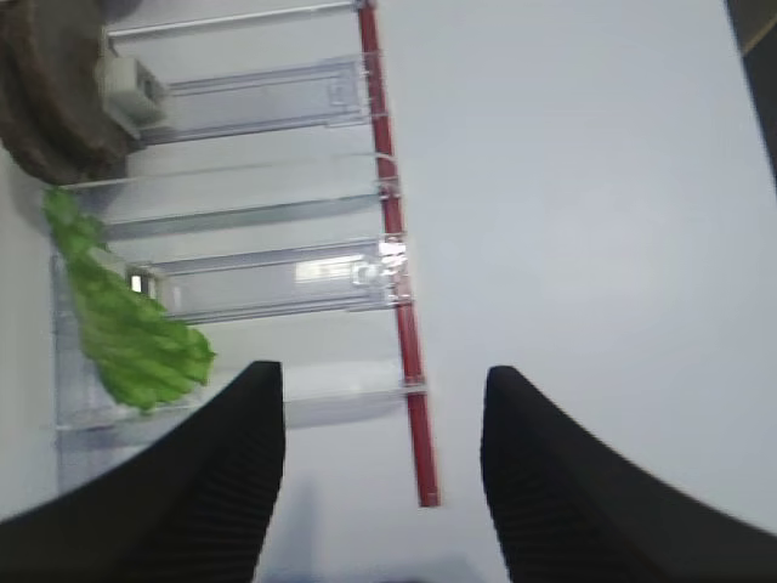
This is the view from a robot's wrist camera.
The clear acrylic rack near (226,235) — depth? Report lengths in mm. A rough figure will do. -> Maybe 328 mm.
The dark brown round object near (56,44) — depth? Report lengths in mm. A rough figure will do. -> The depth is 270 mm.
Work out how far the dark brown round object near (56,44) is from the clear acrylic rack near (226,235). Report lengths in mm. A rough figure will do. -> Around 117 mm.
